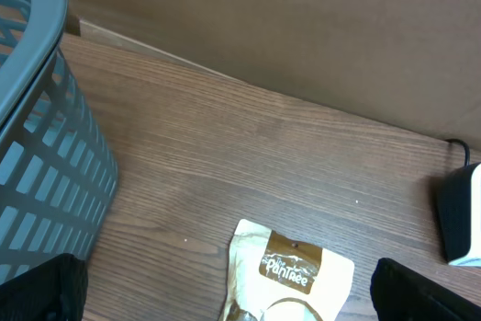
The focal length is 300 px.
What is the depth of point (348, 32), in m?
0.347
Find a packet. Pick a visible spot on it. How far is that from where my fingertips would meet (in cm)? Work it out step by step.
Where the fingertips would meet: at (222, 272), depth ~ 9.5 cm
Packet: at (289, 277), depth ~ 36.0 cm
Ahead = object depth - fingertip depth = 36.0 - 9.5 = 26.5 cm
Right of the fingertips ~ 7.8 cm
Down from the fingertips ~ 10.0 cm
Straight-line distance = sqrt(ahead**2 + right**2 + down**2) = sqrt(26.5**2 + 7.8**2 + 10.0**2) = 29.4 cm
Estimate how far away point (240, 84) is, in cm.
48.1
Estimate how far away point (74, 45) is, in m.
0.501
